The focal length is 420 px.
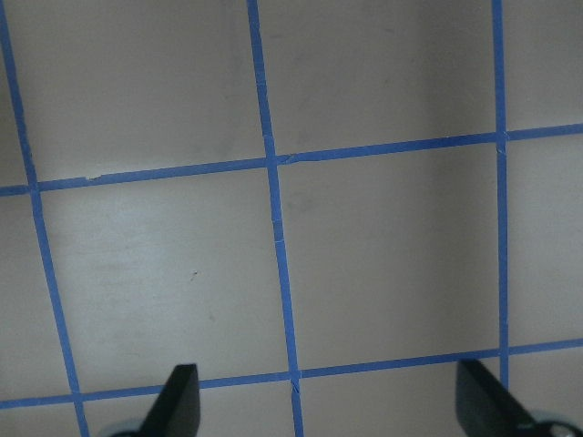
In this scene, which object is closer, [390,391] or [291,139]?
[291,139]

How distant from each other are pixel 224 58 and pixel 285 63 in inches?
2.40

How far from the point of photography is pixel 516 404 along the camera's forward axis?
115 millimetres

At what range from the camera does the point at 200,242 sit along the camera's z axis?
1.472ft

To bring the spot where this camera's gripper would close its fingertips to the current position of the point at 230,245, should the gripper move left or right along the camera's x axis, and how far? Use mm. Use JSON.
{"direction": "left", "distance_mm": 78}

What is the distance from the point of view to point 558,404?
488 mm

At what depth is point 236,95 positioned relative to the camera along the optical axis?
0.427m

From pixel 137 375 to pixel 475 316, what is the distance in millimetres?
382

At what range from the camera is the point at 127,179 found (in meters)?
0.437

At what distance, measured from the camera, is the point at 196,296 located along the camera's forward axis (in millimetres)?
457

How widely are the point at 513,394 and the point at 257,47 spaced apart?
47.6 centimetres

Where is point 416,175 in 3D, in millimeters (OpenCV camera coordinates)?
(130, -47, 444)

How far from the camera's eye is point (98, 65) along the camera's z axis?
41.9cm

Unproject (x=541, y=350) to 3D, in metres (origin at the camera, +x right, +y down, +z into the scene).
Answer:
(0.282, 0.149, 0.477)

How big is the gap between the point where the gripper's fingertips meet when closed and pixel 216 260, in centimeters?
30.7

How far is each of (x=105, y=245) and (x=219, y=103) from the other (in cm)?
19.2

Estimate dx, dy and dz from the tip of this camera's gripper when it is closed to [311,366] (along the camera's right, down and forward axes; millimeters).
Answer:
(9, 106, 313)

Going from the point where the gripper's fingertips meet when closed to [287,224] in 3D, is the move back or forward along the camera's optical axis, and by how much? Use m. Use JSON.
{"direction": "forward", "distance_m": 0.288}

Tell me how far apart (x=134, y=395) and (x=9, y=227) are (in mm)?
226

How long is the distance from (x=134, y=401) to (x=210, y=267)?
0.180m

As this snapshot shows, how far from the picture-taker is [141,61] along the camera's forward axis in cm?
41.9

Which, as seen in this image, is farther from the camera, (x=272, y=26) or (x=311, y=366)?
(x=311, y=366)

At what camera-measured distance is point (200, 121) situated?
43.0 cm

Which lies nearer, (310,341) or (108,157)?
(108,157)

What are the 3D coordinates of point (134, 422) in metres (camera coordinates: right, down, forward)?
(-0.179, 0.230, 0.477)
